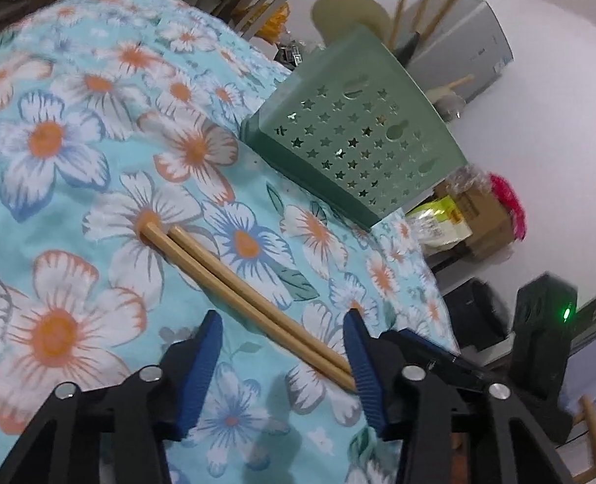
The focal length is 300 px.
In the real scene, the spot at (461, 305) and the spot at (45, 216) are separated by 1.49 metres, point to point.
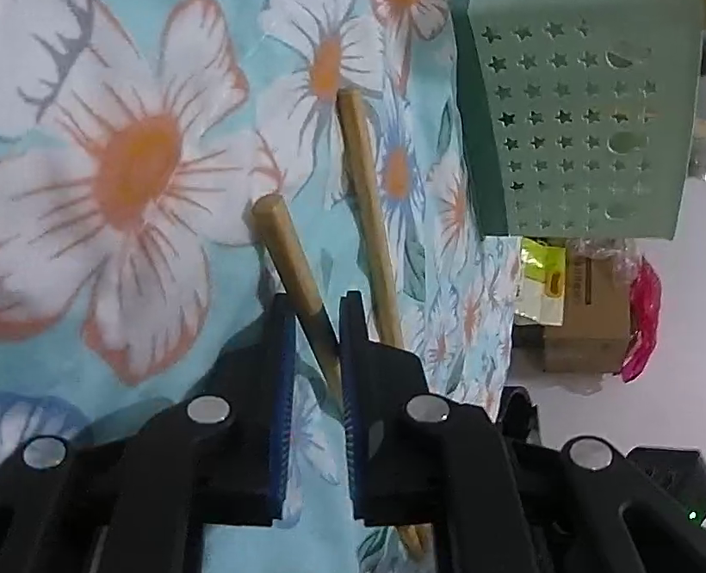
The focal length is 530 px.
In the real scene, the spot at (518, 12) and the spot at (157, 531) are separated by 0.25 metres, point to point.
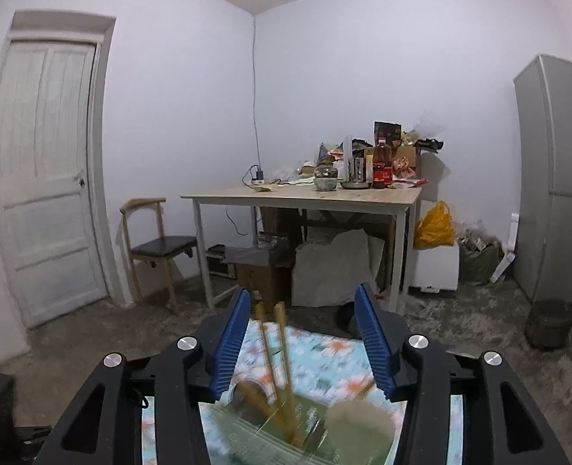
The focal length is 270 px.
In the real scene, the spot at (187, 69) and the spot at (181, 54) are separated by 0.15 metres, point to point.
